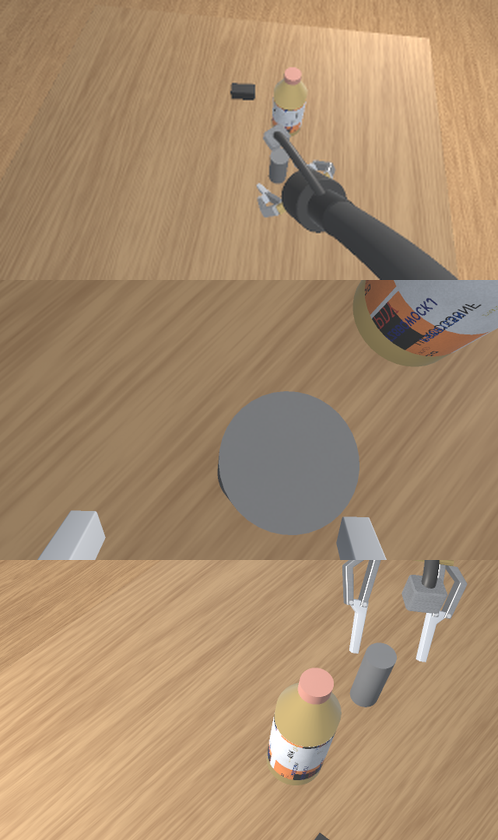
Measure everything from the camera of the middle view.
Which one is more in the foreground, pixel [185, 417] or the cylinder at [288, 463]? The cylinder at [288, 463].
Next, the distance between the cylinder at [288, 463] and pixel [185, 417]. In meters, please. 0.09 meters.
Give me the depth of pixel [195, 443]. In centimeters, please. 16 centimeters.
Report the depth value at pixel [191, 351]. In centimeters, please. 17 centimeters.
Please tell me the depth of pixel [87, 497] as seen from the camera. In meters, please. 0.15 meters.
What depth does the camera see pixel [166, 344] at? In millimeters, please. 167 millimeters.
